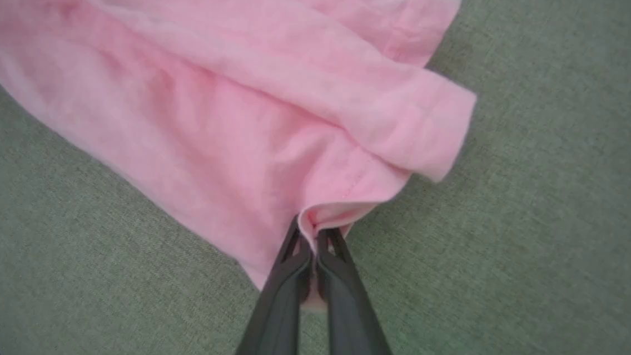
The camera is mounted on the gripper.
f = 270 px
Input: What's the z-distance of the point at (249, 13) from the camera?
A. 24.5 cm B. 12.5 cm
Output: B
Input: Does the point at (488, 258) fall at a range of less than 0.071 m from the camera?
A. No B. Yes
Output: A
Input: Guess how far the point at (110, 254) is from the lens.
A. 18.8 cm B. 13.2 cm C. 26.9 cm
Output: B
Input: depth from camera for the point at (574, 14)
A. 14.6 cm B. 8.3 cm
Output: A
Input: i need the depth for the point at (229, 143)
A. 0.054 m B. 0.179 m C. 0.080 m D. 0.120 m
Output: D
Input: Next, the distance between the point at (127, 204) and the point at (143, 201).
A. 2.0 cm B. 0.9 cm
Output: B
